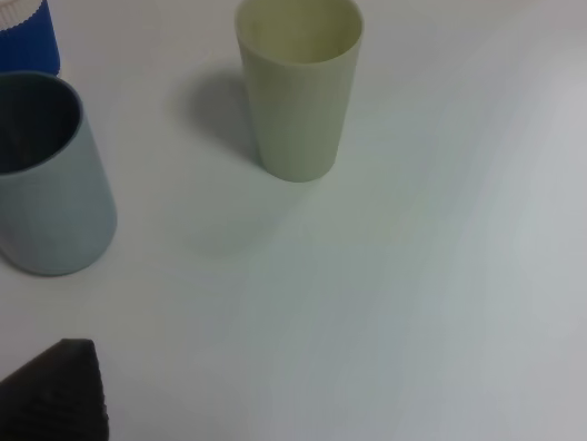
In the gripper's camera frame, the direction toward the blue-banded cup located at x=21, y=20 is up.
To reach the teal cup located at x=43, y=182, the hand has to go left.
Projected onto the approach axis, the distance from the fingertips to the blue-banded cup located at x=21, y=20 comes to 33.5 cm.
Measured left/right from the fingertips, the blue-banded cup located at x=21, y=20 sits 20.7 cm left.
